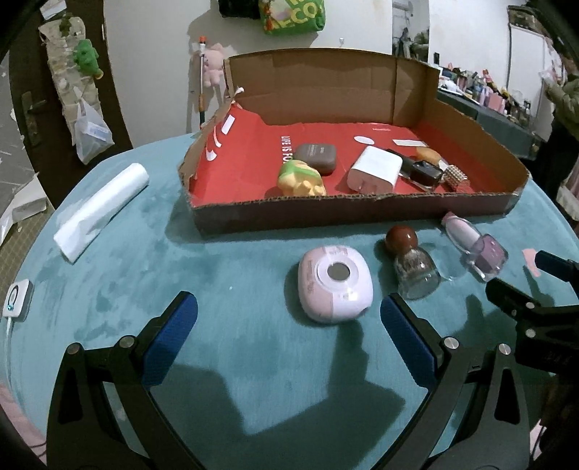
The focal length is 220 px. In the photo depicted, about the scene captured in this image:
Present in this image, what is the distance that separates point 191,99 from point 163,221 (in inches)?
49.29

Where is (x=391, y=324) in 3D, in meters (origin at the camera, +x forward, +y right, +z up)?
(0.093, 0.050, -0.045)

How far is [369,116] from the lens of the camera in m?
0.346

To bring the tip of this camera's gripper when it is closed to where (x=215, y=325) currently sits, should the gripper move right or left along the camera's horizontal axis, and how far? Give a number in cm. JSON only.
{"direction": "left", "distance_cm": 4.6}

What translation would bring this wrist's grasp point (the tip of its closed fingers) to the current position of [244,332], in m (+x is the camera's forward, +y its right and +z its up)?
(-0.006, -0.026, -0.028)

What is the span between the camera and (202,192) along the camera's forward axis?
0.571 ft

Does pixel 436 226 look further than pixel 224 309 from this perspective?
Yes

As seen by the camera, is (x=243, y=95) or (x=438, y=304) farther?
(x=243, y=95)

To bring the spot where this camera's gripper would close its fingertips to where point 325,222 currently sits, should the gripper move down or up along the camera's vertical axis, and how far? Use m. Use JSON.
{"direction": "up", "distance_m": 0.042}

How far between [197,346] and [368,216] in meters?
0.157

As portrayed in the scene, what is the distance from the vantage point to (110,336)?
115 mm

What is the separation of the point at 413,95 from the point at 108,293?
51.6 centimetres

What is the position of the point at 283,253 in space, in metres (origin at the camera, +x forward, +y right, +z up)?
(0.167, -0.003, -0.017)

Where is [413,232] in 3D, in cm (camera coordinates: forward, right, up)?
(14.7, 9.3, -0.1)

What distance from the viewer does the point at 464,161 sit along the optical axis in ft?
0.789

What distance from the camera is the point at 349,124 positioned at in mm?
353

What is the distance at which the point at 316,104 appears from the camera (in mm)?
335

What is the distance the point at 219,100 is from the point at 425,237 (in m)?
1.305

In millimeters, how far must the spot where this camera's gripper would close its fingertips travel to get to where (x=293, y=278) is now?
22

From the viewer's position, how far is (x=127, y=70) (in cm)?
82.9

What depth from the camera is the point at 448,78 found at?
87.6 cm

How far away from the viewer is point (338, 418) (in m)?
0.085

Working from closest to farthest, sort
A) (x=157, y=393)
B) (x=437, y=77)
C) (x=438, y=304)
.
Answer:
(x=157, y=393) < (x=438, y=304) < (x=437, y=77)

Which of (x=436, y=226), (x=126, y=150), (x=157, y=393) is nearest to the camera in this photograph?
(x=157, y=393)

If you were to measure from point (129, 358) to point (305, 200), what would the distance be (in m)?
0.132

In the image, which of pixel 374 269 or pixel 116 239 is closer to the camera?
pixel 374 269

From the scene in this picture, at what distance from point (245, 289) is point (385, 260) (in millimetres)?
105
